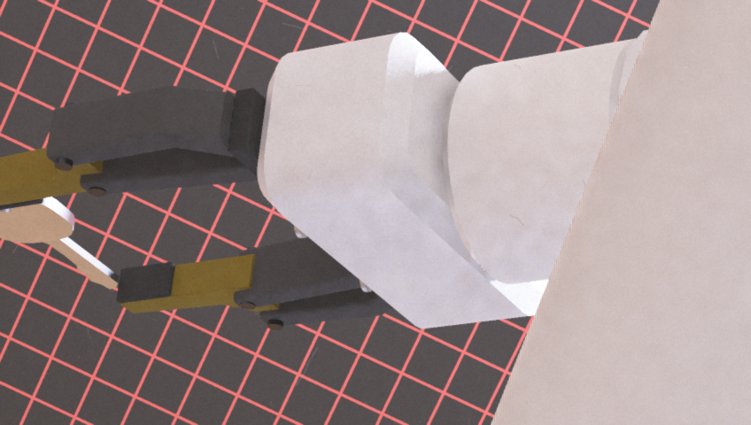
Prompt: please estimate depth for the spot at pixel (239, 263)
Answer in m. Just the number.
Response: 0.68

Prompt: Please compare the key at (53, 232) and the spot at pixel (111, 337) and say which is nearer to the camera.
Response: key at (53, 232)

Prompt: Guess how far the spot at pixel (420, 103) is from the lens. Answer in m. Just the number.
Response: 0.59

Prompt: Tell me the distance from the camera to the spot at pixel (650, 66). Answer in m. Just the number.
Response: 0.36

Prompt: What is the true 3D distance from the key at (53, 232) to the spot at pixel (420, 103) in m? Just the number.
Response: 0.13

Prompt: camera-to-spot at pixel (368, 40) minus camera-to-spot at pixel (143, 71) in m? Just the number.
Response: -2.32

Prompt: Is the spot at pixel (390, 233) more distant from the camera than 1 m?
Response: No.

